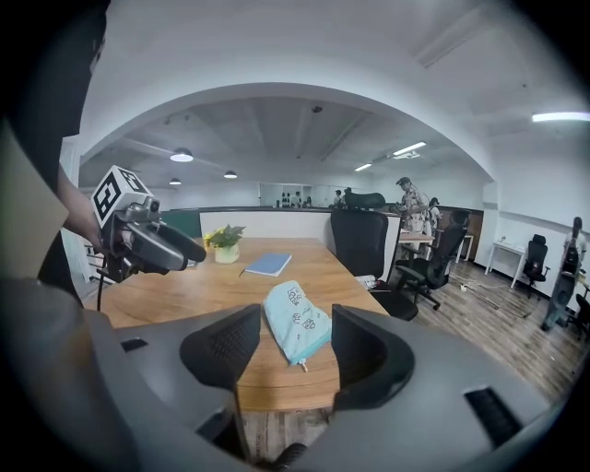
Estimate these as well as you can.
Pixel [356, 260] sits 1.028 metres from the camera.
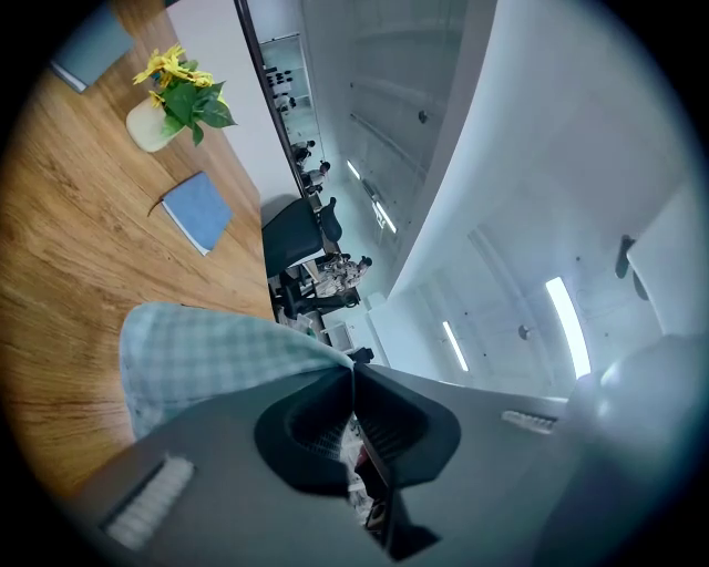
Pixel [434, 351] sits 4.180 metres from the camera.
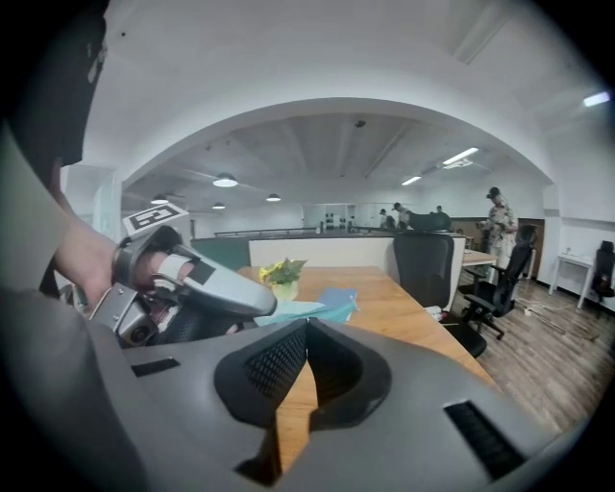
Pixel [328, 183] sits 5.025 metres from the camera.
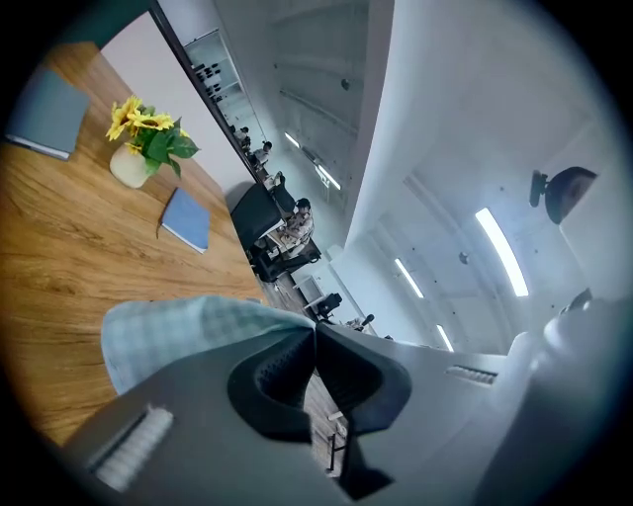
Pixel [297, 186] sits 4.915 metres from the camera.
